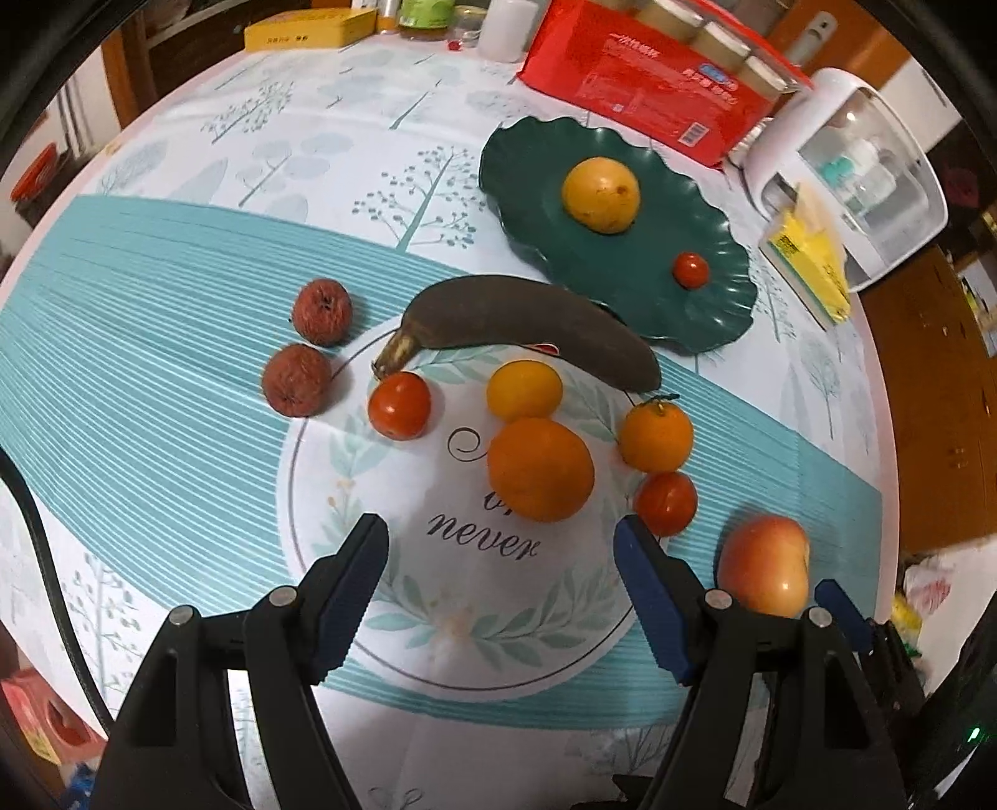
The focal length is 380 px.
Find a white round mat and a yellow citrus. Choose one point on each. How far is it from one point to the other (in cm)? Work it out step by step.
White round mat: pixel (399, 630), depth: about 14.8 cm
Yellow citrus: pixel (524, 389), depth: about 16.6 cm
Difference in the image plane: about 11.9 cm
Depth difference = 16.6 - 14.8 = 1.8 cm
Distance = sqrt(difference in the image plane^2 + depth difference^2) = sqrt(11.9^2 + 1.8^2) = 12.0 cm
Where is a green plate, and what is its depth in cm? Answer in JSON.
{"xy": [622, 274], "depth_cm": 23.5}
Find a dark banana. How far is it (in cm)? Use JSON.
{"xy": [529, 324], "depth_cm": 18.1}
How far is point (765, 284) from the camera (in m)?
0.307
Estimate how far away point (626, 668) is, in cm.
16.6
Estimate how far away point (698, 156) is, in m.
0.353
